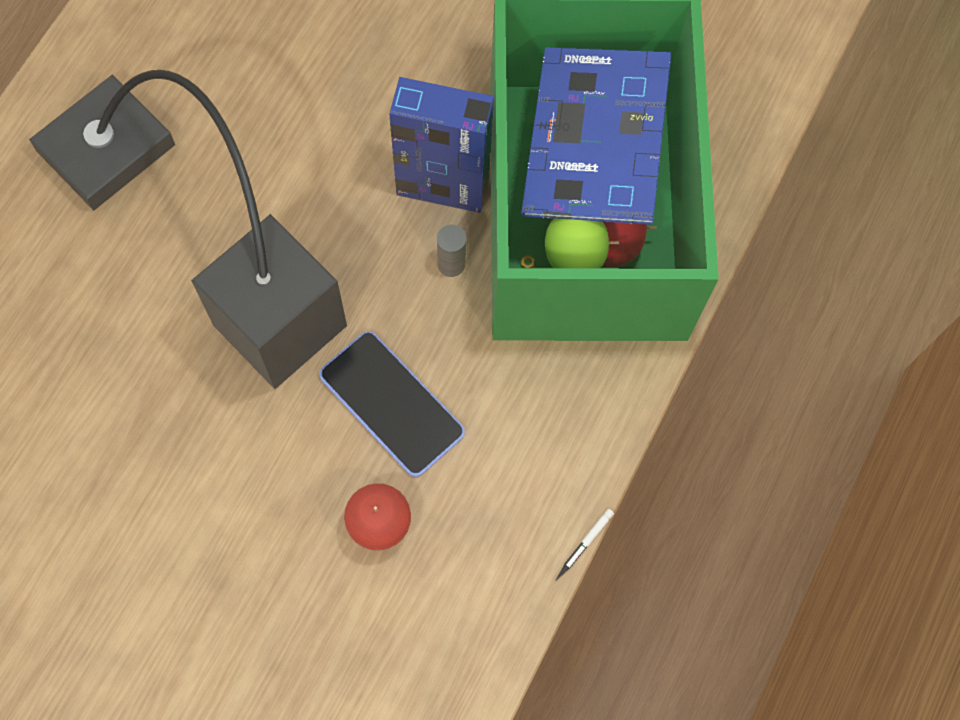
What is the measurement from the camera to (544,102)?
1339mm

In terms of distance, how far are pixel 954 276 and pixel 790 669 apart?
2.674ft

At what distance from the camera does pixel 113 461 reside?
1.35 m

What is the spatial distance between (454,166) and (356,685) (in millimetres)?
508

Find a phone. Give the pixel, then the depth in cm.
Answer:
[392, 403], 136.2 cm

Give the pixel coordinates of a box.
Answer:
[441, 143]

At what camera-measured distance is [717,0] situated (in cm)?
152.5

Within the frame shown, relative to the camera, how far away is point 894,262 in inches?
96.36

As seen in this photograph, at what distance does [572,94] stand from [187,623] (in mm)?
630

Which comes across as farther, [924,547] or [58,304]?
[924,547]

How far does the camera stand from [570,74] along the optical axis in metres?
1.35

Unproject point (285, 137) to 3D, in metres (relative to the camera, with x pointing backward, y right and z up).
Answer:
(-1.461, -0.208, 0.238)

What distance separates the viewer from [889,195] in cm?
248.9

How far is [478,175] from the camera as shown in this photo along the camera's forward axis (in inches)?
53.32

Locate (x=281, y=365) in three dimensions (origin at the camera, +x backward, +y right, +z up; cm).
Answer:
(-133.2, -19.3, -0.5)

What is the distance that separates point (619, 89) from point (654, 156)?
0.08m

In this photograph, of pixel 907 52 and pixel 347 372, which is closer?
pixel 347 372

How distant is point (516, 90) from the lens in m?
1.48

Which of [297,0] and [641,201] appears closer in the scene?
[641,201]
